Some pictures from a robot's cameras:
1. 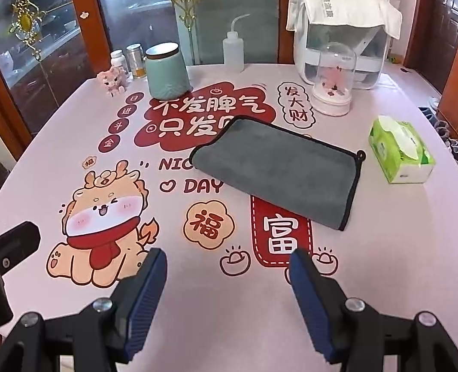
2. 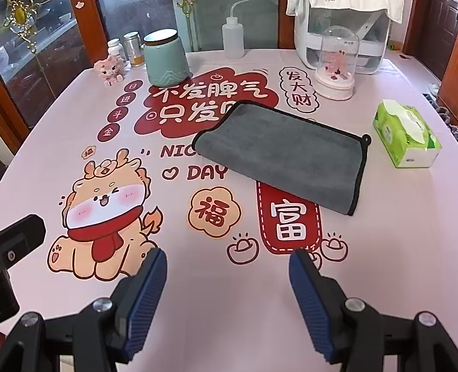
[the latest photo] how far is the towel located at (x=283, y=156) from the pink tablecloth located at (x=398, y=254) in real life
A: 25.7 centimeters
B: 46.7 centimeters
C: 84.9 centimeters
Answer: A
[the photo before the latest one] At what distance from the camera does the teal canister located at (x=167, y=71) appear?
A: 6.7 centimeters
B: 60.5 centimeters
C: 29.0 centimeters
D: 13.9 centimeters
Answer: B
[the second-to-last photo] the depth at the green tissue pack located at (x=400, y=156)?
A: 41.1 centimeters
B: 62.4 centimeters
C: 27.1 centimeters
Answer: A
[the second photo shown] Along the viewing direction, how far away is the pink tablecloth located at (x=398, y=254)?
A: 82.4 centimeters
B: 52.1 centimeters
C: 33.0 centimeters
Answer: C
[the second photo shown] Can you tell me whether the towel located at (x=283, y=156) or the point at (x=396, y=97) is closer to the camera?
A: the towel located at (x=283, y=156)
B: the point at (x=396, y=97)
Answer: A
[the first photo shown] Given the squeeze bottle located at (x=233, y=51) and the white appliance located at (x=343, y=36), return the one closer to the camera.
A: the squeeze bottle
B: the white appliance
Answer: B
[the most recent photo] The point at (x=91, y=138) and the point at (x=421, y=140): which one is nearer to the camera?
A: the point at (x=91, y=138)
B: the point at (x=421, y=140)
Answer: B
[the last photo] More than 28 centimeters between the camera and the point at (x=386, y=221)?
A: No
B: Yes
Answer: B
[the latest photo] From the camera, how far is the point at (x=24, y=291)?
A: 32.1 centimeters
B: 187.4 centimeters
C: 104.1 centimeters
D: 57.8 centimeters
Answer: A
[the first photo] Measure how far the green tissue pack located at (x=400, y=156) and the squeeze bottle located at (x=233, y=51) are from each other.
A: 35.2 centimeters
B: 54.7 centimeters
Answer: B
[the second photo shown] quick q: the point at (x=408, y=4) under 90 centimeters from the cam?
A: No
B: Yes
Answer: A
